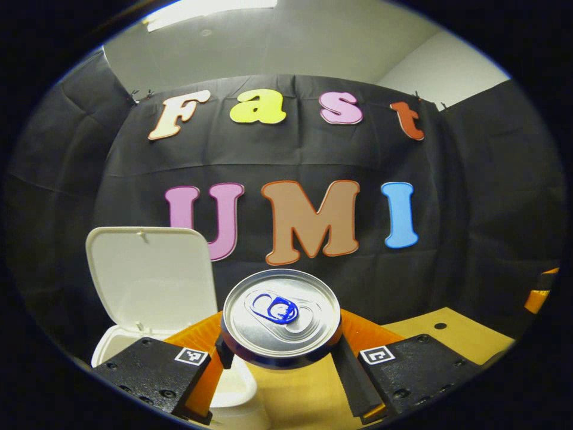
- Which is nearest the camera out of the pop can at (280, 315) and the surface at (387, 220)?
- The pop can at (280, 315)
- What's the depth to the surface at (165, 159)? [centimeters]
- About 60.6 cm
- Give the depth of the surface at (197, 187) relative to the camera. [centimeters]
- About 60.4 cm
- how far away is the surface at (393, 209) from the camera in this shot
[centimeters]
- About 58.5 cm
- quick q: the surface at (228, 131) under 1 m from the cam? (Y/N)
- Y
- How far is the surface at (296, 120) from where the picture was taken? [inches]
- About 24.9 in
